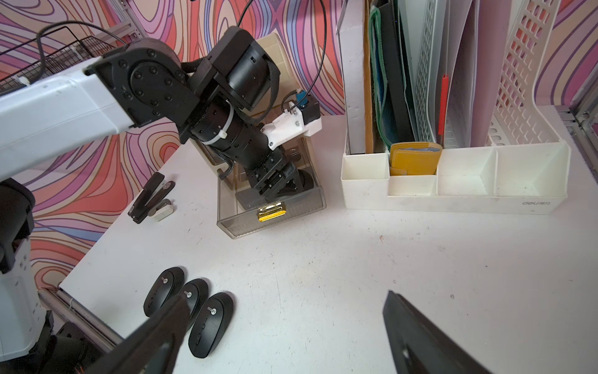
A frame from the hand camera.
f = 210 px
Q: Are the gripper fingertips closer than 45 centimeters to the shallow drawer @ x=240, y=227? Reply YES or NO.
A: YES
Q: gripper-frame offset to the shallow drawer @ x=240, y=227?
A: left by 9.4 centimeters, down by 15.0 centimeters, forward by 25.7 centimeters
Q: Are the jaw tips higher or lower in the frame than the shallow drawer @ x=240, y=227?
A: lower
